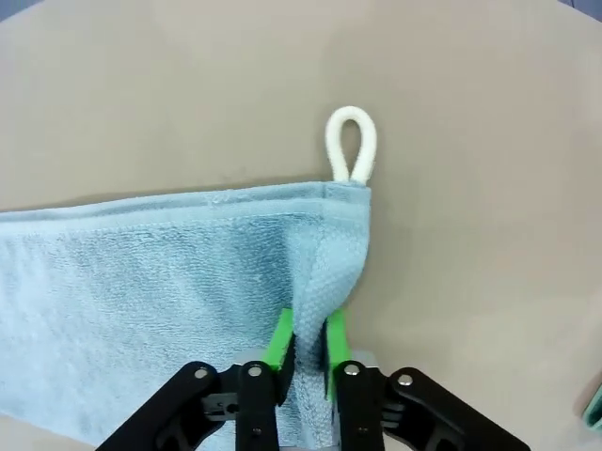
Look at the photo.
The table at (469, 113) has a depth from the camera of 130 mm.
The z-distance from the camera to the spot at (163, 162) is 141 mm.
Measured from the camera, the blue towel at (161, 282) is 150 mm away.
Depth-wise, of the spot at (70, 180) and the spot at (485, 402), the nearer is the spot at (70, 180).
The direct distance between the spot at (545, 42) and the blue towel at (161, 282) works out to 221 mm.
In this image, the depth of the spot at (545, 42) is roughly 118 mm.
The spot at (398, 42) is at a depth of 124 mm.
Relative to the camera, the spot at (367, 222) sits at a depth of 136 mm.
